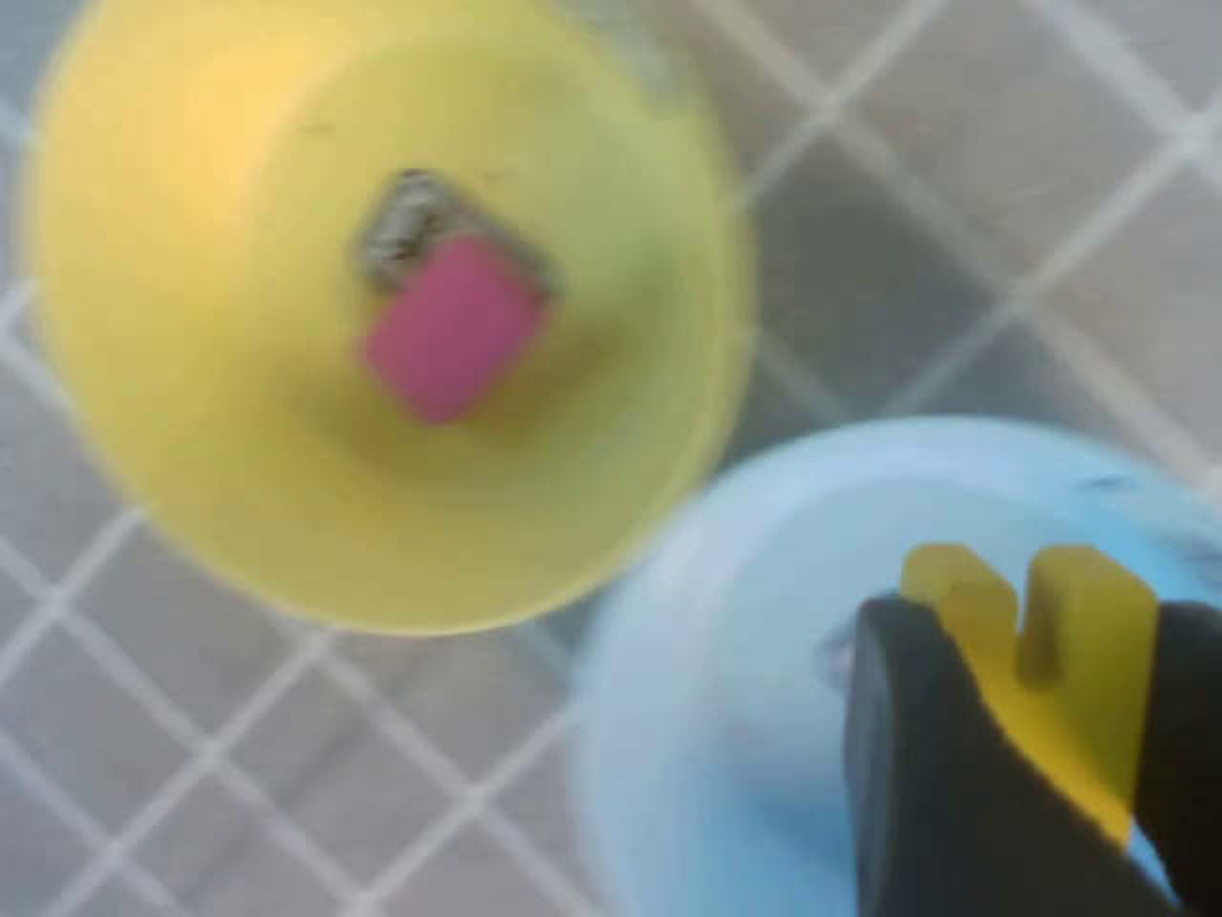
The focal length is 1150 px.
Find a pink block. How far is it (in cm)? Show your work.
Position in the image: (468, 314)
Edge pixels: (395, 391), (513, 266)
Size in the image = sqrt((513 - 395)**2 + (391 - 266)**2) = 172 px
Physical size ~ 3.3 cm
Depth = focal length * physical size / size in the image = 1150 * 3.3 / 172 = 22.1 cm
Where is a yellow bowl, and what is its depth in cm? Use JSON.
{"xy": [222, 148], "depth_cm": 22.1}
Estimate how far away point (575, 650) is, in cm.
23.8
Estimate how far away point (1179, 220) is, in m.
0.20
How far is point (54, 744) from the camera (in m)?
0.27
